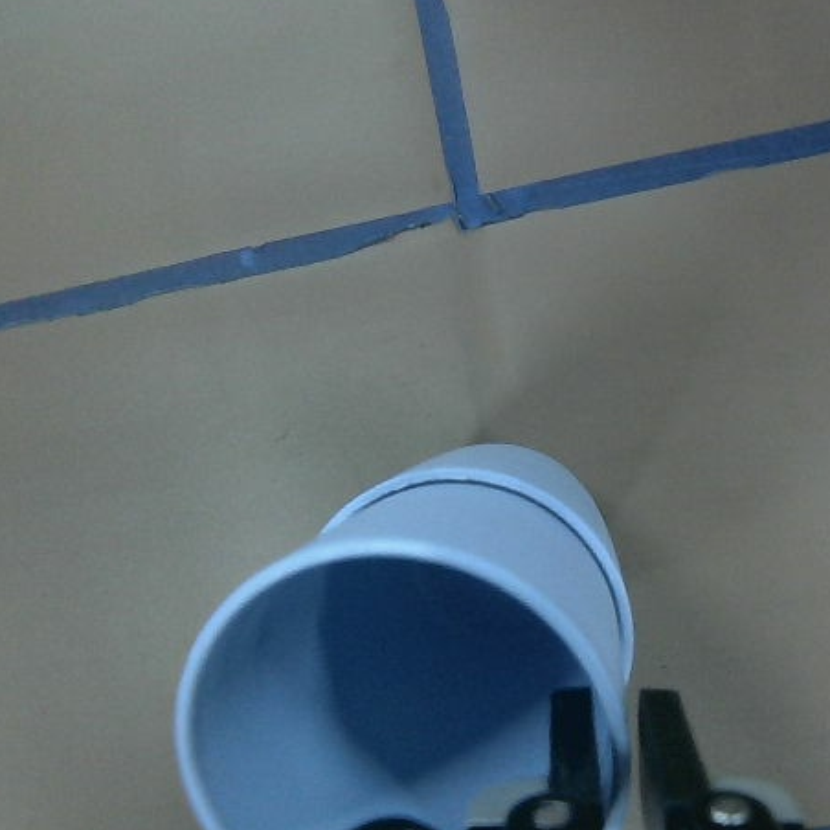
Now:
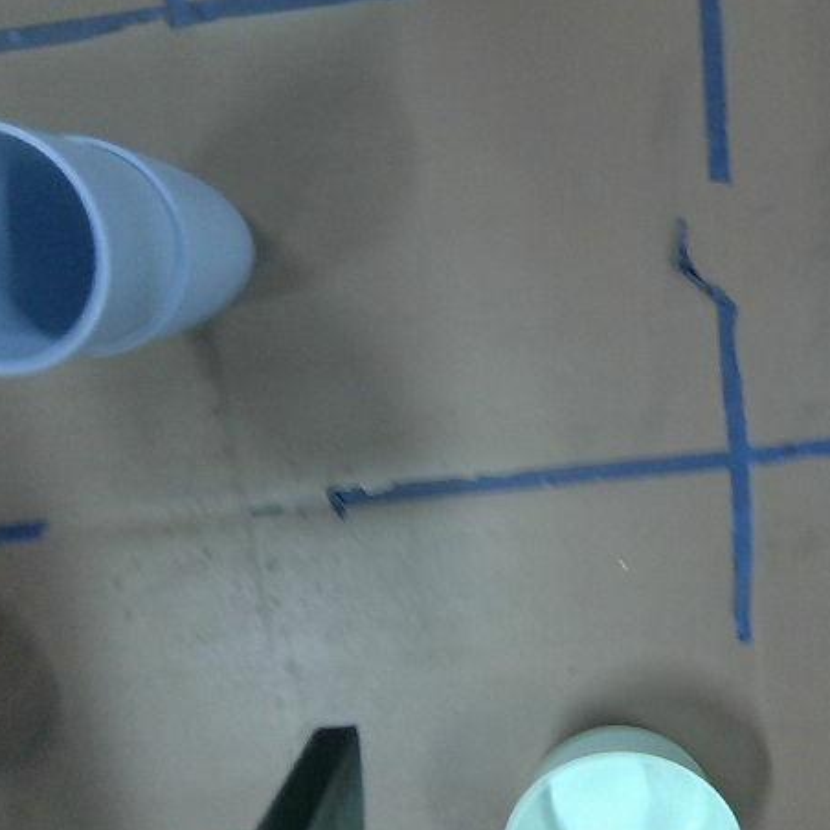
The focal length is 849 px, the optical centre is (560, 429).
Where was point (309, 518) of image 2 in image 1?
out of view
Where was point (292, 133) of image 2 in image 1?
[631, 357]
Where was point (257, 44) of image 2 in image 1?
[581, 244]
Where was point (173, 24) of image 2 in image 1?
[464, 226]
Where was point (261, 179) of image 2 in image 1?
[588, 421]
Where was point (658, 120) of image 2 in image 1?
out of view
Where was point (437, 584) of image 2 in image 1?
out of view
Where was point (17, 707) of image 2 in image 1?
out of view
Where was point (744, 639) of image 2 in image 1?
out of view
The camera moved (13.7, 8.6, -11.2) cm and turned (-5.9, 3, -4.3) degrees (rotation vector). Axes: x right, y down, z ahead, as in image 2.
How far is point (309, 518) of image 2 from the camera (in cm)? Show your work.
Match in image 1: out of view, so can't triangulate
Estimated depth ≈ 43.4 cm
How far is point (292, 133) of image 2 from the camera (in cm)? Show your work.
Match in image 1: (631, 357)
Lens distortion: small
With the camera's turn undone = (631, 357) rotated by (5.9, -3, 4.3) degrees = (596, 272)
Shift in x = 596 − 292 = 304 px
Pixels from centre = 596 − 560 = 36 px
Depth = (focal length × move right − pixels from centre × move ahead) / shift = (849 × 13.7 − 36 × (-11.2)) / 304 = (11631.3 − (-403.2)) / 304 = 12034.5 / 304 = 39.6 cm
